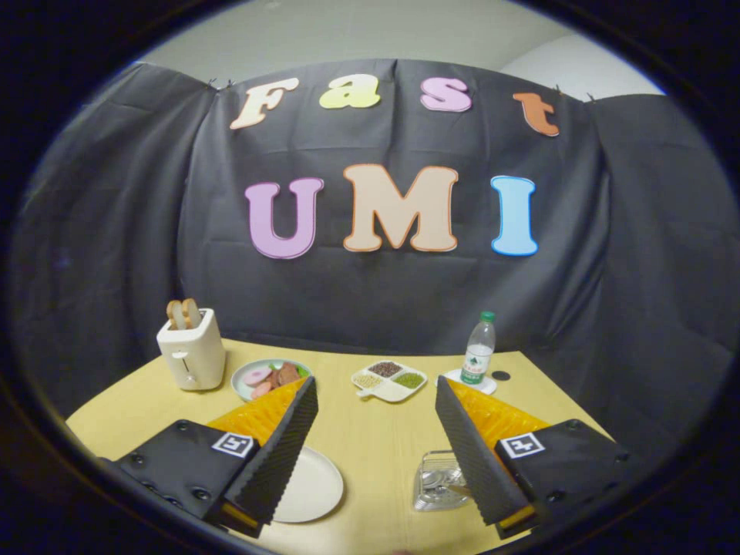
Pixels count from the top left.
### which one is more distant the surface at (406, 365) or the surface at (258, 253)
the surface at (258, 253)

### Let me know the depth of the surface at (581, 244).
61.0 centimetres

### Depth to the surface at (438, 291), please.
75.4 centimetres

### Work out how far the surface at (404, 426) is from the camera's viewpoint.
40.8 centimetres

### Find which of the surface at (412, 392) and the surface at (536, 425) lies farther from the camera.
the surface at (412, 392)

